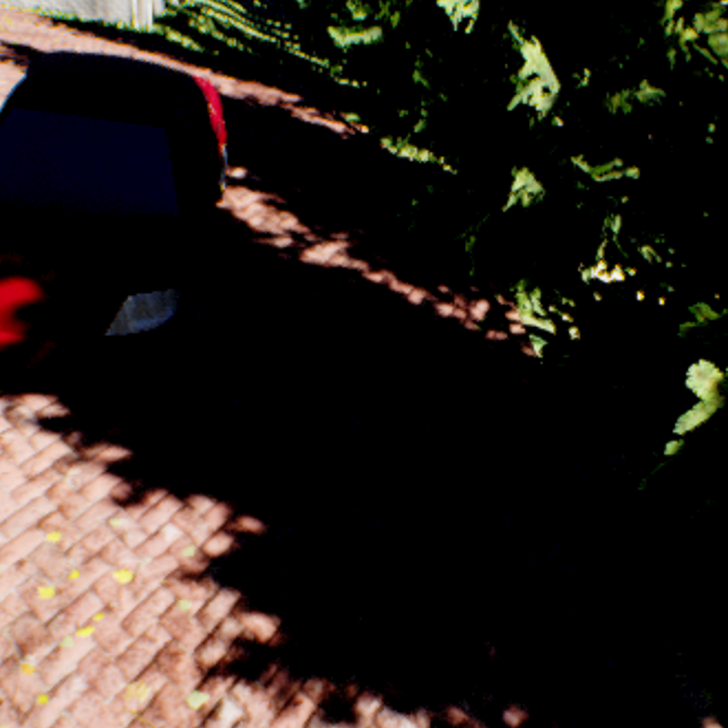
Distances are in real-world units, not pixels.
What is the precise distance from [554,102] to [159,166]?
155 inches

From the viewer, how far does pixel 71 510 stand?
518 cm

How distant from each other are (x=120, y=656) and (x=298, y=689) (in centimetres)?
107

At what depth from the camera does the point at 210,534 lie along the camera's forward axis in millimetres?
5126

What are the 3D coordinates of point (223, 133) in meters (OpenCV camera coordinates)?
(-1.54, -2.65, 8.84)

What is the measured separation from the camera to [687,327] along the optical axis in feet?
9.62

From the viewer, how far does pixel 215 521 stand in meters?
5.23

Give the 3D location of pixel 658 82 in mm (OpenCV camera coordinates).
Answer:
(1471, -1376, 3398)

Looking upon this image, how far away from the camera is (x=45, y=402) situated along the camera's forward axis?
19.8 feet

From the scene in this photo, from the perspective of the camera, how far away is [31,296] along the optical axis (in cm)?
568

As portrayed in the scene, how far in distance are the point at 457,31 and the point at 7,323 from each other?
32.1 feet

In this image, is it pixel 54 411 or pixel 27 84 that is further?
pixel 27 84

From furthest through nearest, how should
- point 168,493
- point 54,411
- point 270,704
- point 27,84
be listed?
point 27,84 > point 54,411 > point 168,493 > point 270,704

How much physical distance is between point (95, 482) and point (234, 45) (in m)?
21.5

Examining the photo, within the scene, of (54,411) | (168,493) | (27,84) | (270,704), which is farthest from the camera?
(27,84)

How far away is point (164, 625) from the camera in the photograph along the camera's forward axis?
4.53m

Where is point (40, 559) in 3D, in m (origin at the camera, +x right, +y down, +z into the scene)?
(-2.02, 1.28, 4.84)

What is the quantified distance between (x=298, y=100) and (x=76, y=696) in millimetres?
11816

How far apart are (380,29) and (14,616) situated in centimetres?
1159

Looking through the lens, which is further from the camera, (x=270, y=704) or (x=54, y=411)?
(x=54, y=411)

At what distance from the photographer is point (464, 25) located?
1319 centimetres

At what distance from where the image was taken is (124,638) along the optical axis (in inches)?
175
